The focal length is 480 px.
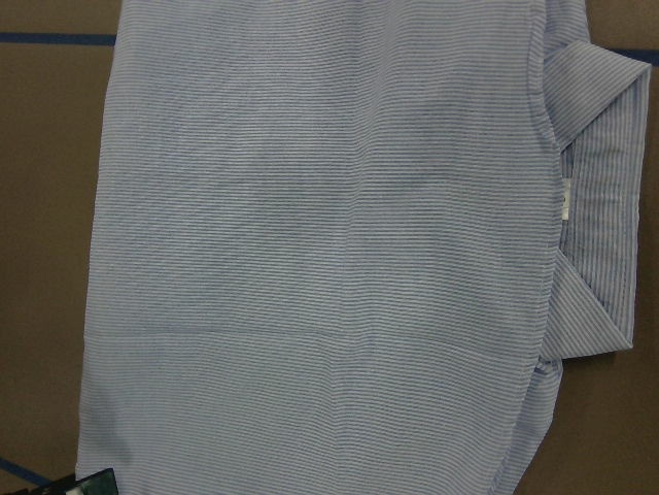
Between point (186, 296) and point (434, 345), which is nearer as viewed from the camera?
point (434, 345)

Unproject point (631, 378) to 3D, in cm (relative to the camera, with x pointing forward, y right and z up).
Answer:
(27.8, 17.6, -7.8)

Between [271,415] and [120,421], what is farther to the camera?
[120,421]

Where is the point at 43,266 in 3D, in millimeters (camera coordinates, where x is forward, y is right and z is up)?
(419, -253, -18)

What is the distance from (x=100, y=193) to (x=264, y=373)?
205 mm

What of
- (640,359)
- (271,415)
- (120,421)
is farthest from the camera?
(120,421)

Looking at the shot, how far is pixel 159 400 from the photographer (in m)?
0.36

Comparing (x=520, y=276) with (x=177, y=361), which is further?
(x=177, y=361)

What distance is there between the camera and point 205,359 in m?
0.35

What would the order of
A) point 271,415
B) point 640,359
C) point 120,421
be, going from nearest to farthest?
point 640,359, point 271,415, point 120,421

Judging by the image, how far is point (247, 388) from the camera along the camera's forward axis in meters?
0.34

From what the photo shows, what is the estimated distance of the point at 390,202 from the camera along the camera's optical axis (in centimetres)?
31.2

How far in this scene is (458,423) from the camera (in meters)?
0.30

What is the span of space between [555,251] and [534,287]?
2.5 cm

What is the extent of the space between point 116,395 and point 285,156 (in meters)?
0.23

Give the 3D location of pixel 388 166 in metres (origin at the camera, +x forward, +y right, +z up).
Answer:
(0.313, 0.038, 0.052)

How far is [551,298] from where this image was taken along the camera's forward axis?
0.929 feet

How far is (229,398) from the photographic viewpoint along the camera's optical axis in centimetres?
34.9

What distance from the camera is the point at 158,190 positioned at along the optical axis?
1.235ft

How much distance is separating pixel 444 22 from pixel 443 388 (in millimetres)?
234

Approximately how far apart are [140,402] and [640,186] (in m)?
0.37

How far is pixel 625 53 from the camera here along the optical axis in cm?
28.1

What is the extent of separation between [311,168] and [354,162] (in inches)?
1.23
